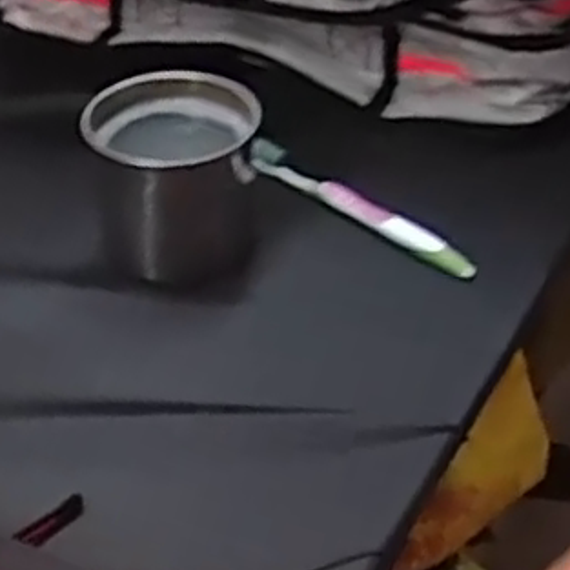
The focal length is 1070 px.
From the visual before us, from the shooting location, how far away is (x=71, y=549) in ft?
1.642

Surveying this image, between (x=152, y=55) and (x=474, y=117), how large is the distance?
26.5 cm

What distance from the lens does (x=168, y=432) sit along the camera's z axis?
546 millimetres

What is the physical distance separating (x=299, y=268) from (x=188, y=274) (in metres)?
0.068

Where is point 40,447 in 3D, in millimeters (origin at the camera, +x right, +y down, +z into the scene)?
(-126, 84, 538)

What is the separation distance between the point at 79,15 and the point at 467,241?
1.309 feet

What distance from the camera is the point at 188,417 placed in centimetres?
55.3

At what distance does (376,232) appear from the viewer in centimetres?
69.2

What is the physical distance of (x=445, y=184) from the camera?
2.453ft

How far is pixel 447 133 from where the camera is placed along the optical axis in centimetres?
77.8

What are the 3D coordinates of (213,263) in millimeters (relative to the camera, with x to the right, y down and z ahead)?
(-44, -13, 648)

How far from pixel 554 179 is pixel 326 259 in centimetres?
20.1

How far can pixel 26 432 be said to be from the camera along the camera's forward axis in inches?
21.43

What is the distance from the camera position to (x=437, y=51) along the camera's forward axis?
0.768 m

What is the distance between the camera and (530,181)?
76.8 centimetres

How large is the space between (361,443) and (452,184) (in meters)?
0.254

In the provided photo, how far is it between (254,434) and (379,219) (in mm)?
198

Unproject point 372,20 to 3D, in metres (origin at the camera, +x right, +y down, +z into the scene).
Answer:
(0.059, -0.184, 0.761)
